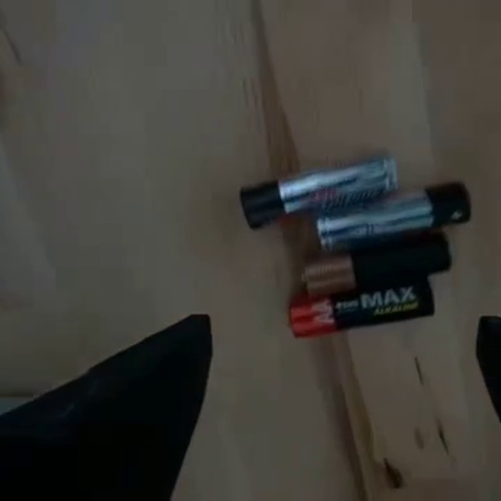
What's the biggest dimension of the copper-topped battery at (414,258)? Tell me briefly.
Somewhere around 47 millimeters.
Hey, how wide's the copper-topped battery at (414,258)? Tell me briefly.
Just about 12 millimeters.
